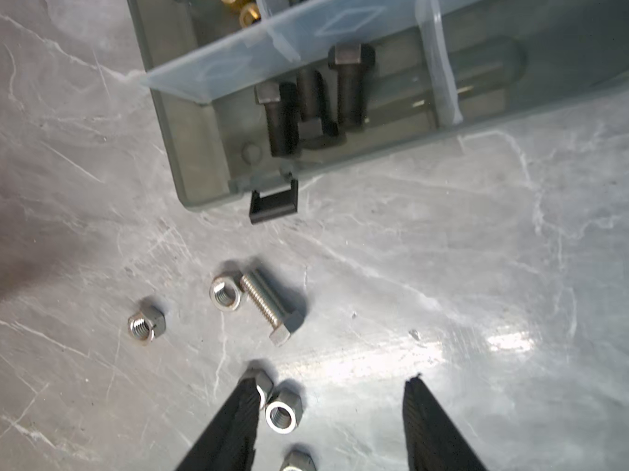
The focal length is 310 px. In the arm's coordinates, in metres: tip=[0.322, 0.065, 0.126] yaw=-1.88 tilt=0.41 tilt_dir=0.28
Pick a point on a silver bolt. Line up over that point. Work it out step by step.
Silver bolt: pixel (264, 299)
Where the gripper would land: (375, 279)
Offset right in the picture ~ -0.072 m
Offset up in the picture ~ -0.015 m
Picture right, in the arm's axes = (cos(yaw), sin(yaw)) = (cos(-1.88), sin(-1.88)) = (-0.304, -0.953)
Picture up, in the arm's axes = (-sin(yaw), cos(yaw)) = (0.953, -0.304)
Move = offset right * picture right + offset up * picture up = -0.072 * (-0.304, -0.953) + (-0.015) * (0.953, -0.304) = (0.008, 0.073) m
Goal = tip + move = (0.322, 0.065) + (0.008, 0.073) = (0.330, 0.138) m
Length of the move = sqrt(0.008**2 + 0.073**2) = 0.073 m
Lined up before the move (within 0.02 m)? 0.073 >= 0.02, so no
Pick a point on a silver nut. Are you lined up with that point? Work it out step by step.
Silver nut: pixel (298, 469)
Where the gripper would land: (375, 279)
Offset right in the picture ~ -0.050 m
Offset up in the picture ~ -0.133 m
Picture right, in the arm's axes = (cos(yaw), sin(yaw)) = (cos(-1.88), sin(-1.88)) = (-0.304, -0.953)
Picture up, in the arm's axes = (-sin(yaw), cos(yaw)) = (0.953, -0.304)
Move = offset right * picture right + offset up * picture up = -0.050 * (-0.304, -0.953) + (-0.133) * (0.953, -0.304) = (-0.112, 0.088) m
Goal = tip + move = (0.322, 0.065) + (-0.112, 0.088) = (0.210, 0.153) m
Length of the move = sqrt((-0.112)**2 + 0.088**2) = 0.142 m
Lined up (within 0.02 m)? 0.142 >= 0.02, so no
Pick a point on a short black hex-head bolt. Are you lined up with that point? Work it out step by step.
Short black hex-head bolt: pixel (351, 57)
Where the gripper would land: (375, 279)
Offset right in the picture ~ -0.014 m
Offset up in the picture ~ 0.123 m
Picture right, in the arm's axes = (cos(yaw), sin(yaw)) = (cos(-1.88), sin(-1.88)) = (-0.304, -0.953)
Picture up, in the arm's axes = (-sin(yaw), cos(yaw)) = (0.953, -0.304)
Move = offset right * picture right + offset up * picture up = -0.014 * (-0.304, -0.953) + 0.123 * (0.953, -0.304) = (0.121, -0.024) m
Goal = tip + move = (0.322, 0.065) + (0.121, -0.024) = (0.443, 0.041) m
Length of the move = sqrt(0.121**2 + (-0.024)**2) = 0.123 m
Lined up (within 0.02 m)? 0.123 >= 0.02, so no
